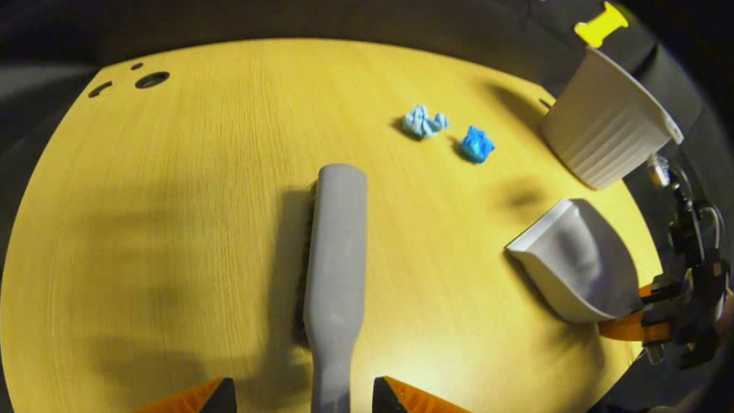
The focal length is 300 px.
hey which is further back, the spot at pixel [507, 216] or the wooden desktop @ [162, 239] the spot at pixel [507, 216]
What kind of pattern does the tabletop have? It has a yellowish wood grain with fine lines.
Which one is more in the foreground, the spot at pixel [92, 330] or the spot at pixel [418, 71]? the spot at pixel [92, 330]
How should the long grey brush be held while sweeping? Grip it firmly by its narrow handle with the bristles against the table.
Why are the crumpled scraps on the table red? They aren't red; they're blue.
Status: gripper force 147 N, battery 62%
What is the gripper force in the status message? 147 N
